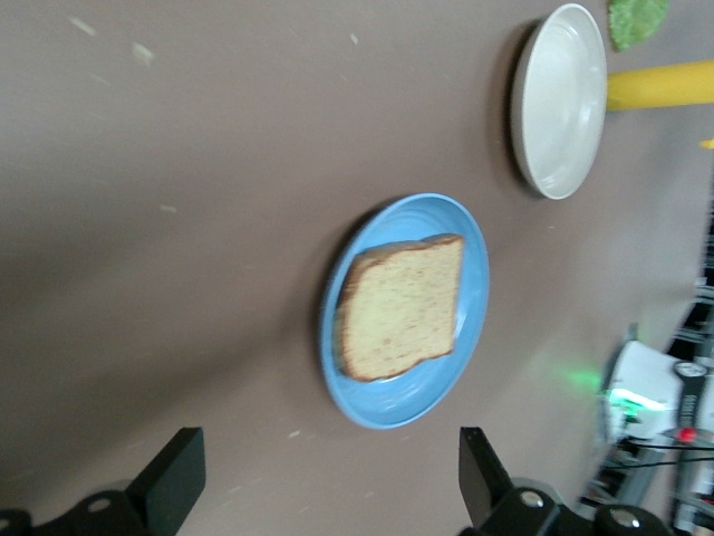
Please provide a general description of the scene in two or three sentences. A slice of bread lies on a blue plate on a plain, brownish-grey surface, with an empty white dish, a yellow object and a piece of something green and leafy nearby. Two black gripper fingers are visible along the bottom edge. Some white and black equipment with a green light stands at the right side.
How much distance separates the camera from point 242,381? about 29.1 centimetres
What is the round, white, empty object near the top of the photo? It is a white dish, resembling a shallow bowl or plate.
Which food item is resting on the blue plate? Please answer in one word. Bread
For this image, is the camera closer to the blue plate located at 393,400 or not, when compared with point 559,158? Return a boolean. true
